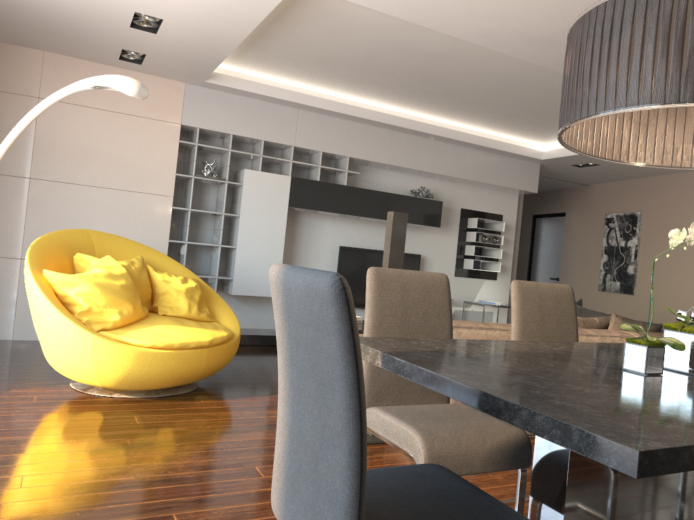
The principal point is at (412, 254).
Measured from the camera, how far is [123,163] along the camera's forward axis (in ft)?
17.9

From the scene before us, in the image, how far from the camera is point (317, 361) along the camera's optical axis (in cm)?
105

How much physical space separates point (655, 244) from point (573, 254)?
1777 millimetres

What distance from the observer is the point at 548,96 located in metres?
5.63

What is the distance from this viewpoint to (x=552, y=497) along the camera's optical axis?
1446mm

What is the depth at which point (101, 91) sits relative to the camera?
5.35 m

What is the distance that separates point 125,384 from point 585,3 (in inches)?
133

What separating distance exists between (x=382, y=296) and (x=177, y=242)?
13.5 feet

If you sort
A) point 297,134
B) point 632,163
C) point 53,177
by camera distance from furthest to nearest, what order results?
point 297,134 > point 53,177 > point 632,163

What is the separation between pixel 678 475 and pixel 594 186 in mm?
8140

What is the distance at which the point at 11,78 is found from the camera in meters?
5.04

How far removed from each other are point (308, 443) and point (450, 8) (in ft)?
9.88

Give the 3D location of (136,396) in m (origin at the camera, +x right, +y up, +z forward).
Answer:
(-1.70, -0.88, 3.66)

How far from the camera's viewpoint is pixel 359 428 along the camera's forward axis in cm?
97

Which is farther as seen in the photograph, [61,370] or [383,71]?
[383,71]

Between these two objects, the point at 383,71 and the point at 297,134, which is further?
the point at 297,134

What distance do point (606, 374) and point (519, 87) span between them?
4.35 meters

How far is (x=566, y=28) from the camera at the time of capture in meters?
3.61

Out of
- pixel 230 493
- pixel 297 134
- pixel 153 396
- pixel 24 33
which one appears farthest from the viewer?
pixel 297 134

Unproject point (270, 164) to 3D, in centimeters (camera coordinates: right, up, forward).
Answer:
(-156, 98, 652)

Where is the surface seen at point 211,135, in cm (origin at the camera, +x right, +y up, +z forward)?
(-206, 122, 611)

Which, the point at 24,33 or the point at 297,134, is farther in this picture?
the point at 297,134

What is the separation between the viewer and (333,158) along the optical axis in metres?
6.79
